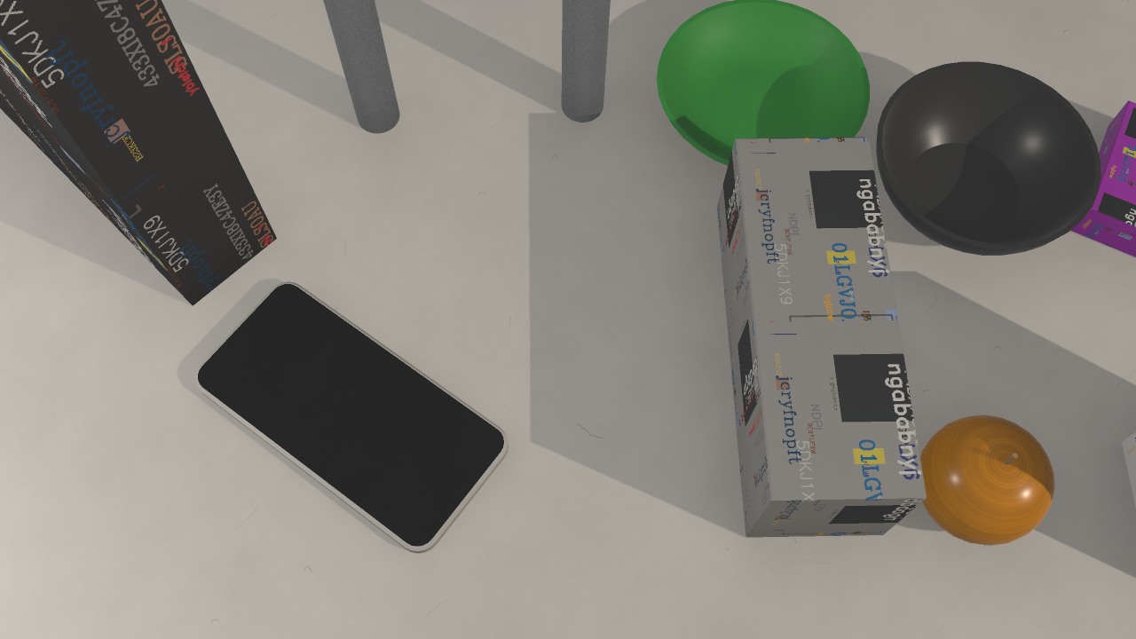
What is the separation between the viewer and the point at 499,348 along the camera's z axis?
58.3cm

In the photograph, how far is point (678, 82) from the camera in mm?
641

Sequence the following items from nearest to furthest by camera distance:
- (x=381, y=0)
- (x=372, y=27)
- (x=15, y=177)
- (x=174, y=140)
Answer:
(x=174, y=140) → (x=372, y=27) → (x=15, y=177) → (x=381, y=0)

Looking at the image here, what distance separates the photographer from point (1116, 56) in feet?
2.192

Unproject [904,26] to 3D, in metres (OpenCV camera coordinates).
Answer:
(0.210, -0.183, 0.676)

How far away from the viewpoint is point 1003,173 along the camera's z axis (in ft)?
2.057

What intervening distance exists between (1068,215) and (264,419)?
1.441 ft

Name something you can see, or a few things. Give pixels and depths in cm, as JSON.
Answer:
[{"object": "phone", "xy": [353, 415], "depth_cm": 55.8}, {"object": "bowl", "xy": [986, 159], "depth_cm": 63.1}]

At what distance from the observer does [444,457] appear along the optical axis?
549mm

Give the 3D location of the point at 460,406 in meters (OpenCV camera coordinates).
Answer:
(-0.056, 0.045, 0.561)

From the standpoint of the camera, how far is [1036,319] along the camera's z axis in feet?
1.947

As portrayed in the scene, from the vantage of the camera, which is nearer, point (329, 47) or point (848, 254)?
point (848, 254)

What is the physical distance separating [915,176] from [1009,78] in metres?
0.073

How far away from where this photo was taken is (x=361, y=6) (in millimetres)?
543

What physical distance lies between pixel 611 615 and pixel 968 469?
0.597 ft

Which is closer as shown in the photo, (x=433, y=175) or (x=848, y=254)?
(x=848, y=254)

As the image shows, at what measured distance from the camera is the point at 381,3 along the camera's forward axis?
26.76 inches

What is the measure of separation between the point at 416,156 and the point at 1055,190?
0.362m
